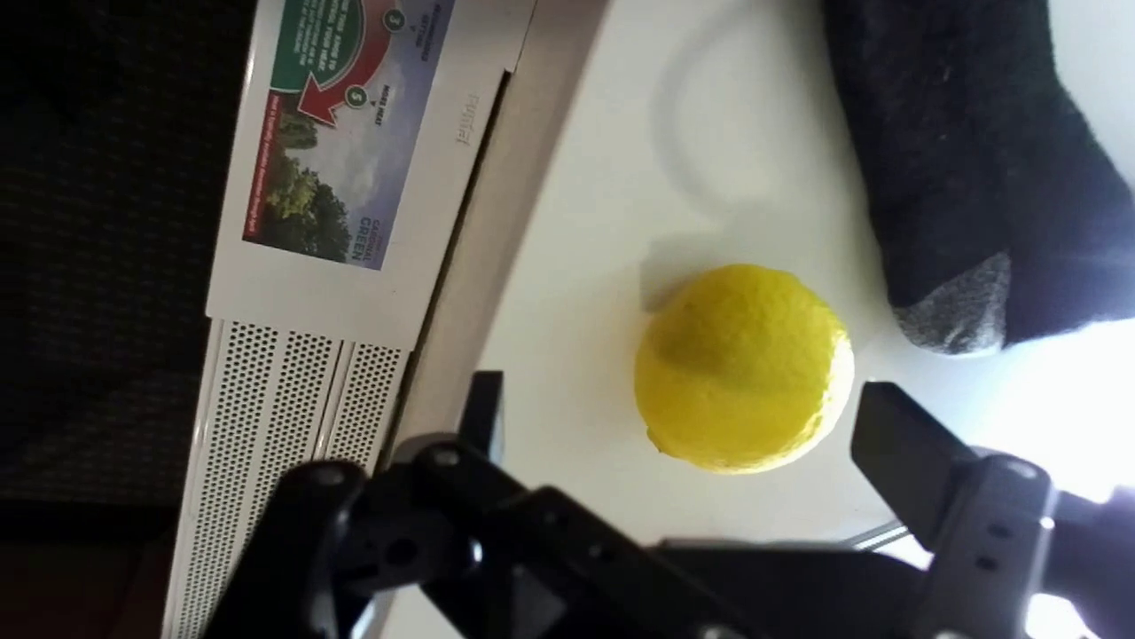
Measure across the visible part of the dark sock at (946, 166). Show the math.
Physical span ≈ 7.8 cm
Edges: (867, 186), (1090, 131)
Span in the image = √((1090 - 867)² + (186 - 131)²) = 230 px
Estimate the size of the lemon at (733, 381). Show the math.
Physical span ≈ 7.1 cm
Edges: (660, 450), (821, 299)
Span in the image = √((821 - 660)² + (450 - 299)²) = 221 px
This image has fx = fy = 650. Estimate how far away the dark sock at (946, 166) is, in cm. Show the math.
Distance = focal length × physical span / span in the image = 650 × 7.8 / 230 = 22.0 cm
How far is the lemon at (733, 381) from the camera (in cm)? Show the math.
Distance = focal length × physical span / span in the image = 650 × 7.1 / 221 = 20.9 cm
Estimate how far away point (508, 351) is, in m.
0.235
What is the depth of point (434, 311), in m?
0.423
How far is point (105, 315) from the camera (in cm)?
98.1
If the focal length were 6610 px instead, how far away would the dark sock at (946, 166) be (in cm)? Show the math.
Distance = focal length × physical span / span in the image = 6610 × 7.8 / 230 = 224.2 cm
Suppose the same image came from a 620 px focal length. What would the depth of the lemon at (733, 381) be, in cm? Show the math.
Distance = focal length × physical span / span in the image = 620 × 7.1 / 221 = 19.9 cm
